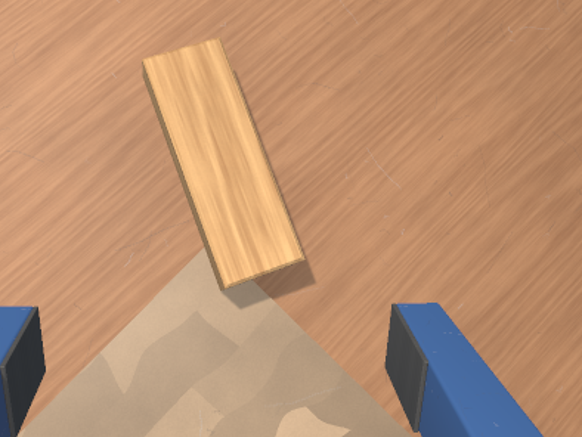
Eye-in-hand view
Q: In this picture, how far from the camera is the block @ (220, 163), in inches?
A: That's 9.4 inches.
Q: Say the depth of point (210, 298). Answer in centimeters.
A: Point (210, 298) sits about 25.0 centimeters away.
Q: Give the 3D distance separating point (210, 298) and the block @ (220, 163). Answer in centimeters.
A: approx 5.7 centimeters
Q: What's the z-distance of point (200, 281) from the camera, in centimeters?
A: I'd estimate 25.0 centimeters.
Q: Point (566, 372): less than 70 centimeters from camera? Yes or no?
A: yes
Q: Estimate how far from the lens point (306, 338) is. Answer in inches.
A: Maybe 10.1 inches.
